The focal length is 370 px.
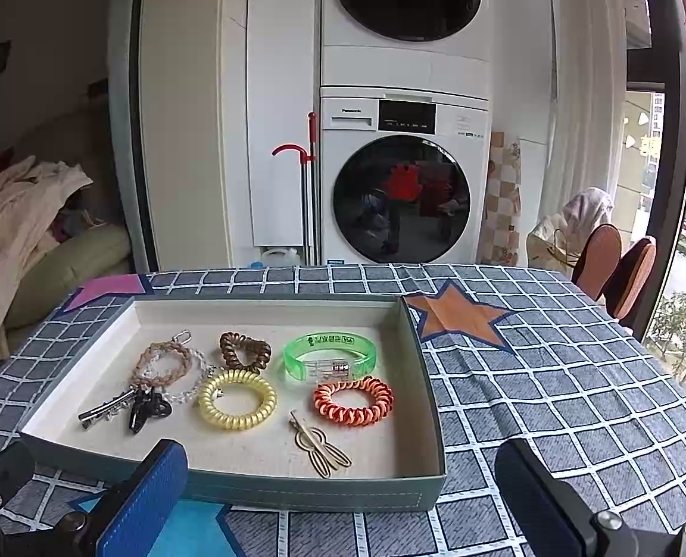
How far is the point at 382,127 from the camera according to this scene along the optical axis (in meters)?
1.190

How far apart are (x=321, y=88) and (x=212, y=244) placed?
0.644m

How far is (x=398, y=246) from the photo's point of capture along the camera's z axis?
4.447ft

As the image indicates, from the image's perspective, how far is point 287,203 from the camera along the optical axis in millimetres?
1349

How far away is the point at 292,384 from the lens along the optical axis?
0.278 m

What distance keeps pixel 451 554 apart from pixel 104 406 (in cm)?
26.6

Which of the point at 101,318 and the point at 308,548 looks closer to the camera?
the point at 308,548

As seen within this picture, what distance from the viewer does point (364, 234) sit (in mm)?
1339

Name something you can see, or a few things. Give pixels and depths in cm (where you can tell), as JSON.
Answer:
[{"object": "shallow teal tray", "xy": [314, 495], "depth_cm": 16.8}, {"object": "green bracelet", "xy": [330, 354]}]

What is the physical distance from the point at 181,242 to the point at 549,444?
3.644 feet

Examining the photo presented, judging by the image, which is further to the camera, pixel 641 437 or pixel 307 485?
pixel 641 437

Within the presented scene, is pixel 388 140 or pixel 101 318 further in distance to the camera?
pixel 388 140

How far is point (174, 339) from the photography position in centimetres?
31.8

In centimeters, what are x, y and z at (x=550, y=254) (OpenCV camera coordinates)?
(61.1, -9.2, 96.3)

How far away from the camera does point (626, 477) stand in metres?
0.176

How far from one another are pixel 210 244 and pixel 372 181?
1.927 feet

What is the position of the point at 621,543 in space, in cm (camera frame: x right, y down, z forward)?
(5.4, 4.7, 4.0)

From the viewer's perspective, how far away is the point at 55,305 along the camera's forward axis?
764mm
